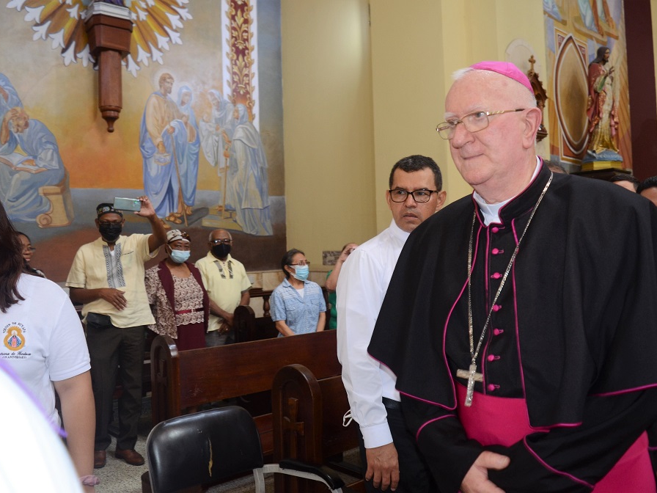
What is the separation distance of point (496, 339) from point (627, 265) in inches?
16.0

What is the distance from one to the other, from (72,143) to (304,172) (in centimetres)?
345

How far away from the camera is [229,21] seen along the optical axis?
359 inches

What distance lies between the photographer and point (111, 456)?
505 cm

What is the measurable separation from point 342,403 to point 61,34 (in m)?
6.39

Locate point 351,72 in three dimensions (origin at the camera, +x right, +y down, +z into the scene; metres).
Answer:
(0.34, -2.56, 8.94)

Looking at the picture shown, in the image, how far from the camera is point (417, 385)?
6.25 ft

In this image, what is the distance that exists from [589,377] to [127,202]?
3743 millimetres

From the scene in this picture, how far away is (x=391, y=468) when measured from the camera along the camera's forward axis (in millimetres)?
2372

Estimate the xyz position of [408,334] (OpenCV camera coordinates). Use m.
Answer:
(0.26, 0.29, 1.99)

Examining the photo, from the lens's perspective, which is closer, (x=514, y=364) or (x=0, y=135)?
(x=514, y=364)

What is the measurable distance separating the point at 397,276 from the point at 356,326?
17.3 inches

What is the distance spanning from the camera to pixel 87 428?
6.64 feet

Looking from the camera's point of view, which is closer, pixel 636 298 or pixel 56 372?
pixel 636 298

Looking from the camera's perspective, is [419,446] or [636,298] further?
[419,446]

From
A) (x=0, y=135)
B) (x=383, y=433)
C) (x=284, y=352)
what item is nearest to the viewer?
(x=383, y=433)

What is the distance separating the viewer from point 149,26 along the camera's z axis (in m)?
8.27

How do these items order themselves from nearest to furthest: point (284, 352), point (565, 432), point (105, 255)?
1. point (565, 432)
2. point (284, 352)
3. point (105, 255)

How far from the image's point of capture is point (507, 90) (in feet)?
5.80

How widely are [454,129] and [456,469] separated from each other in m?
0.98

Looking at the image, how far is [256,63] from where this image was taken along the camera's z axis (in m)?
9.42

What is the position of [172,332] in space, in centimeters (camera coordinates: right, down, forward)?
(-143, 79, 555)

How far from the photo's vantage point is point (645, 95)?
983 centimetres
